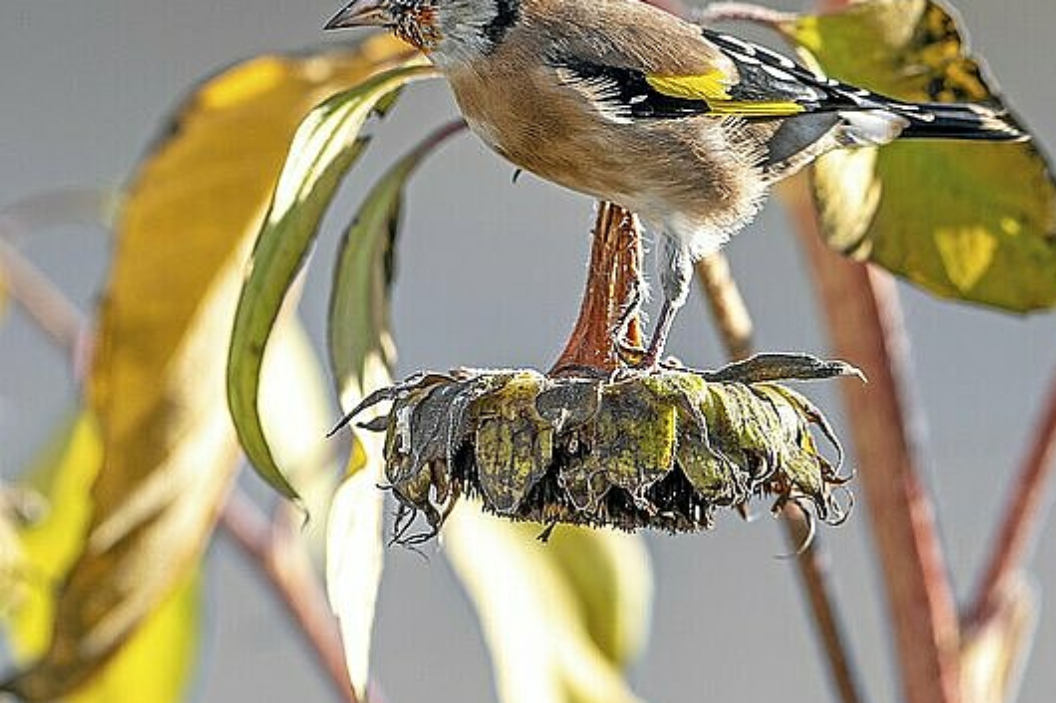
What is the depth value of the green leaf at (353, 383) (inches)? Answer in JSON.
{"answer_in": 22.9}
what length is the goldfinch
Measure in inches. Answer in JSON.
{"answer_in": 4.7}
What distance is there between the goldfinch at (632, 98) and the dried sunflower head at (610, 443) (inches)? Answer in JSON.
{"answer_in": 2.4}
